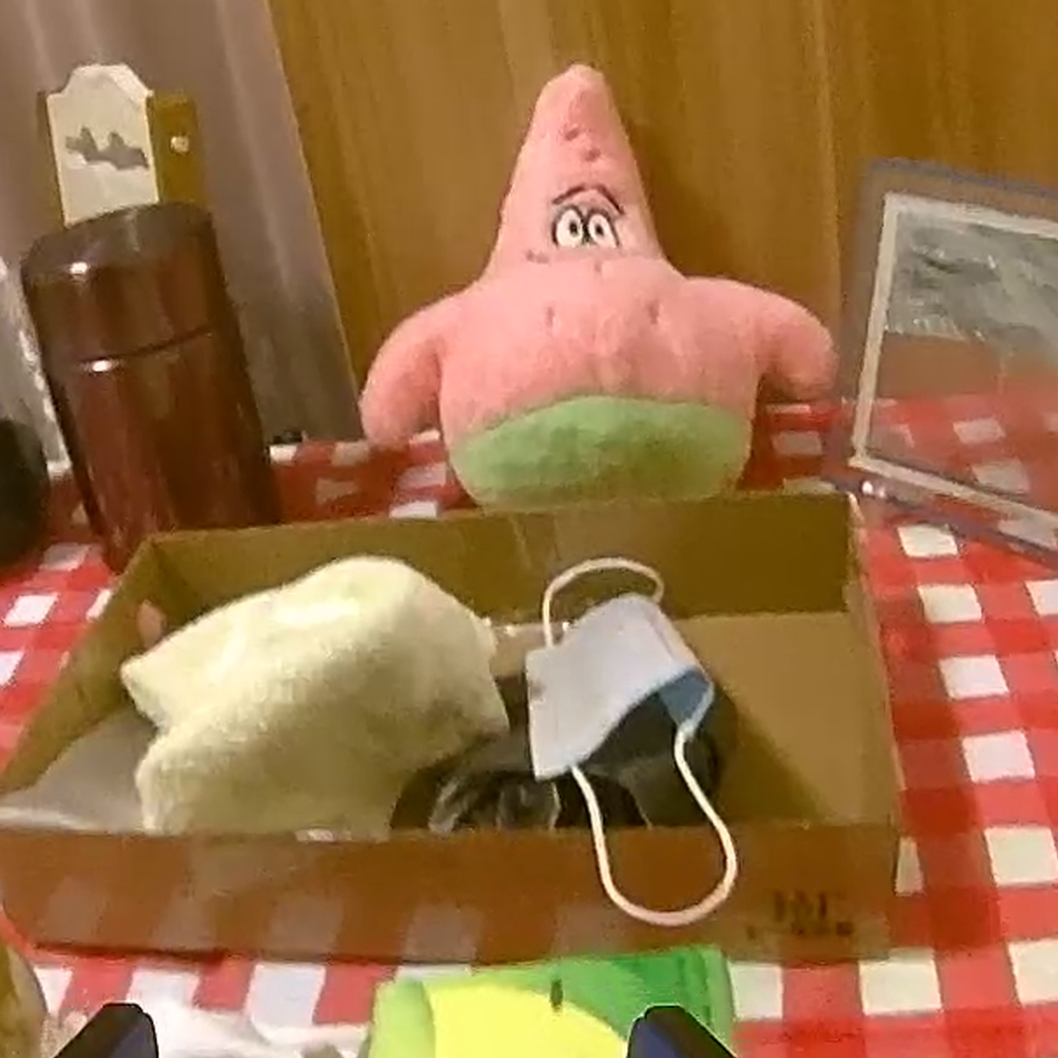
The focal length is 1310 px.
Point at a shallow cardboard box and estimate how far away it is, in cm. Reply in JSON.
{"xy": [767, 596], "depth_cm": 58.0}
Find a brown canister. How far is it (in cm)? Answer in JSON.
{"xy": [129, 305], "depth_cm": 63.6}
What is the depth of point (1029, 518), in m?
0.57
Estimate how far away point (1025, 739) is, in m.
0.49
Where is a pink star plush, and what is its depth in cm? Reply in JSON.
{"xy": [584, 368], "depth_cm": 59.9}
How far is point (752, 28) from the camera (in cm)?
61.4
